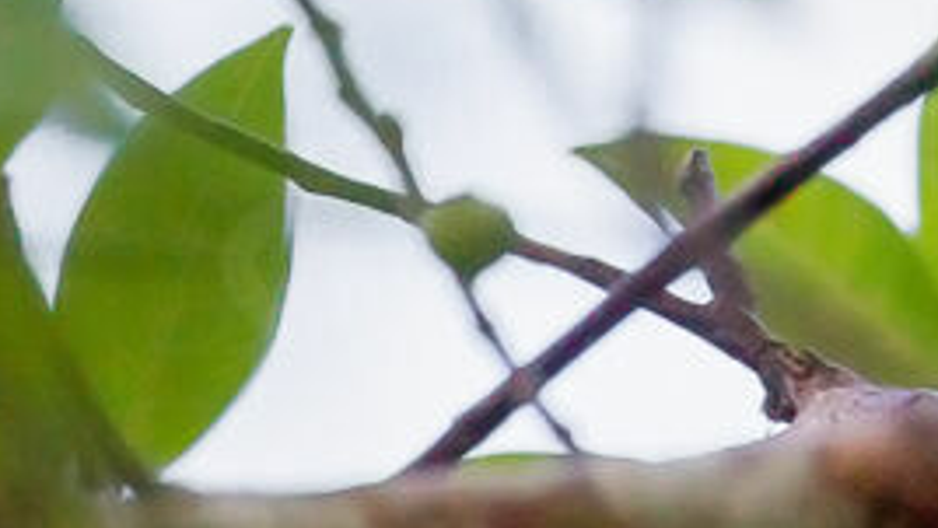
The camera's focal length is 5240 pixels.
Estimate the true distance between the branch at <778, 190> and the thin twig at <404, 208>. The distance separating the branch at <778, 190> and the thin twig at <404, 208> is roughly 46mm.
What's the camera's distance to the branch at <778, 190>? In camera coordinates, the branch at <778, 190> has a depth of 634mm.
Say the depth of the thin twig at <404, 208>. The range from the camera to the thin twig at <404, 208> is 636mm.
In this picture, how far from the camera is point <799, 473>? The z-distance from the camera to point <799, 473> is 574mm.
